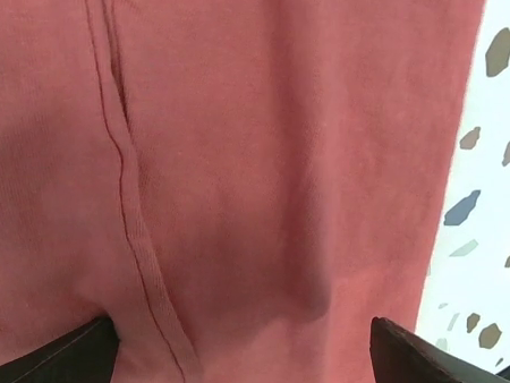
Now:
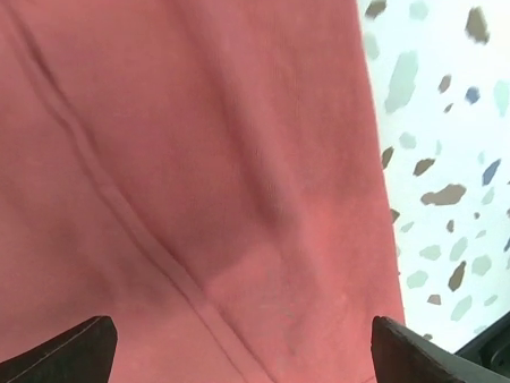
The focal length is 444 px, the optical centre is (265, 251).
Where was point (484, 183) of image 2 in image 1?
out of view
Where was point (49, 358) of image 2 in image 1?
on the gripper
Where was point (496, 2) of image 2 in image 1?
out of view
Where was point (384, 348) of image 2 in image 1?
on the gripper
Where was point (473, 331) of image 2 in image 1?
out of view
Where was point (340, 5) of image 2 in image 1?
out of view
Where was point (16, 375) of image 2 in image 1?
on the gripper
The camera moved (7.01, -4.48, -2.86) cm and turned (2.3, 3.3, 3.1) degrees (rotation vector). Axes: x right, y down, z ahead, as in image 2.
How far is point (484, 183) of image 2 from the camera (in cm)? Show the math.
Same point in image 1: out of view, so can't triangulate
Depth by eye ≈ 24.8 cm
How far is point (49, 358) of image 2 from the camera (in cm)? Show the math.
Same point in image 1: it moves with the camera, so can't triangulate
Depth by eye ≈ 10.3 cm
